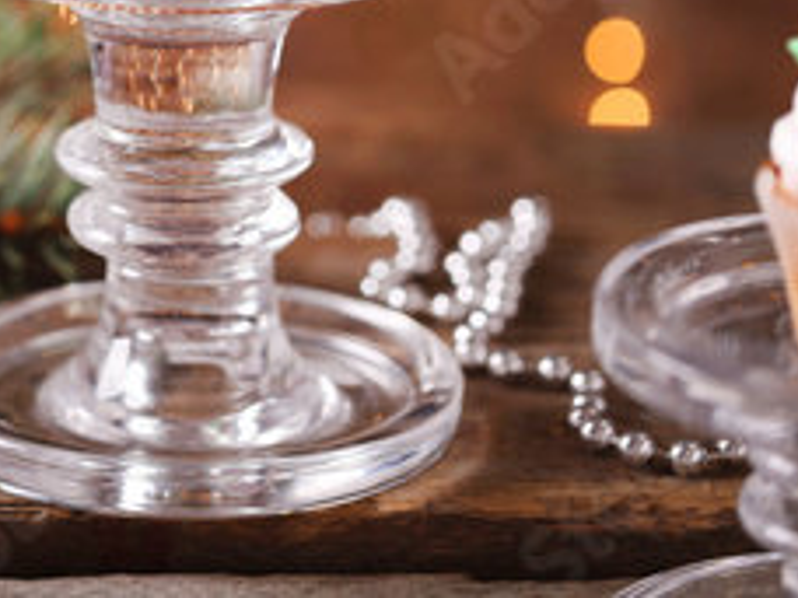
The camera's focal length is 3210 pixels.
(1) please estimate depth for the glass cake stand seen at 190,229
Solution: 0.649m.
